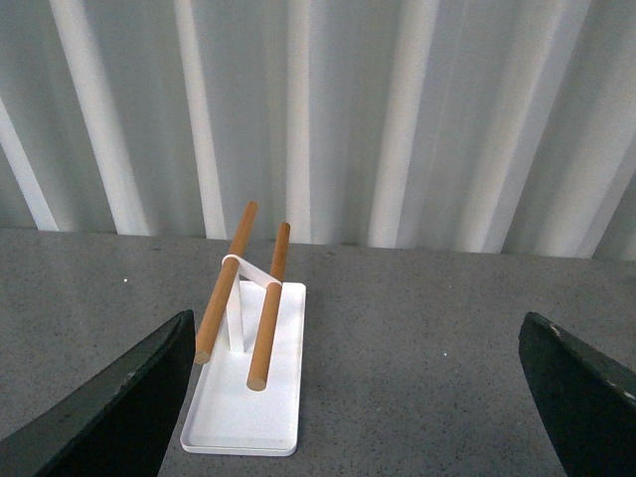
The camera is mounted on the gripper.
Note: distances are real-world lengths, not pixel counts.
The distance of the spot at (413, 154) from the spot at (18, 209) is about 67.2 centimetres.
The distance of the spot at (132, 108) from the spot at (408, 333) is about 50.3 centimetres.
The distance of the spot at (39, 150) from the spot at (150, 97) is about 19.5 centimetres.
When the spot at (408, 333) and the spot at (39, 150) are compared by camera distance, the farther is the spot at (39, 150).
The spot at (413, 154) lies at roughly 59.1 centimetres from the camera.
